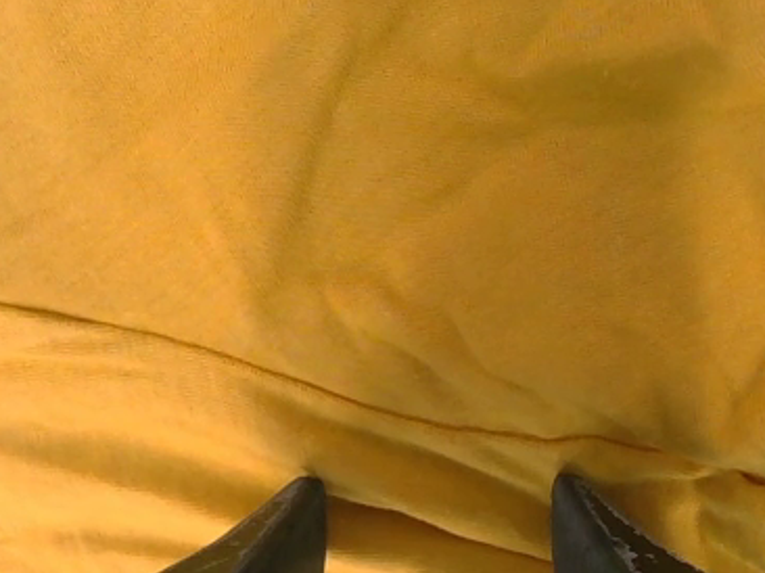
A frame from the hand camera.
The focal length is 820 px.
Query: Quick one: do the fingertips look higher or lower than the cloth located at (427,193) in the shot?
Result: The fingertips are lower in the shot.
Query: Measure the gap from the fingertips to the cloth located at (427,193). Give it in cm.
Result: About 5.6 centimetres straight-line.
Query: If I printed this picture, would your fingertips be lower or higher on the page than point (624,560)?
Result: The fingertips are higher in the picture.
